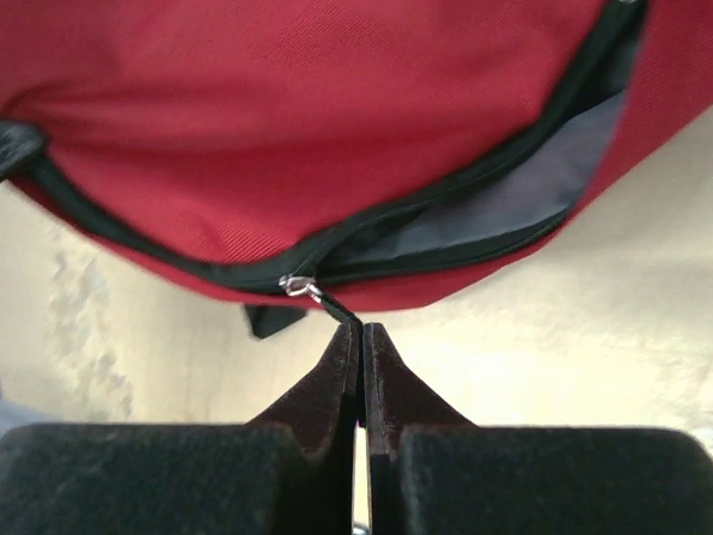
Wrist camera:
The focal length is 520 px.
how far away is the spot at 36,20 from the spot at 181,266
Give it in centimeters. Best guess: 15.8 cm.
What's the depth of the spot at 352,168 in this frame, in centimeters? The spot at 352,168 sits about 22.9 cm away.
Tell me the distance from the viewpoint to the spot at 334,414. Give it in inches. Estimated at 3.2 in.
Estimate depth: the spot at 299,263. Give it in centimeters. I'd estimate 22.5 cm.
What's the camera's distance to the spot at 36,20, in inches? I'd estimate 10.9 in.
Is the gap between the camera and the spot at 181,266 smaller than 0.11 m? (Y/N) N
